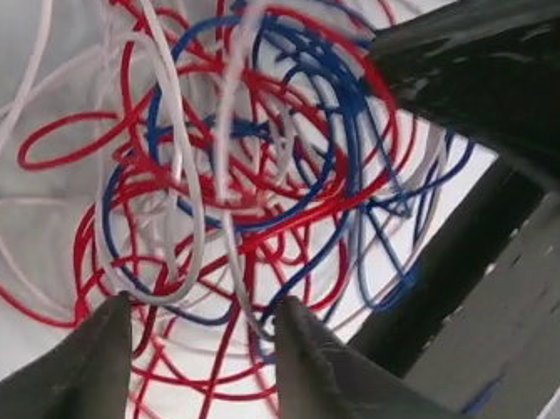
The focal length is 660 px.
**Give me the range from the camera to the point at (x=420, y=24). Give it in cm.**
Approximately 11.8 cm

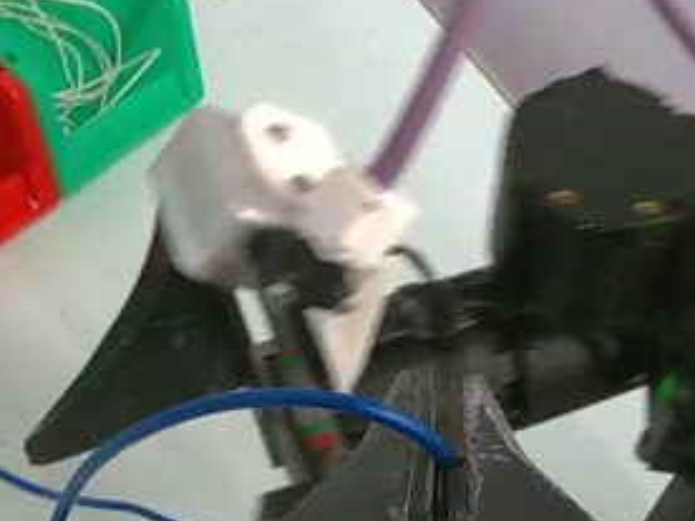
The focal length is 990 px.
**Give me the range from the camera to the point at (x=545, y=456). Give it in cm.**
Approximately 62.7 cm

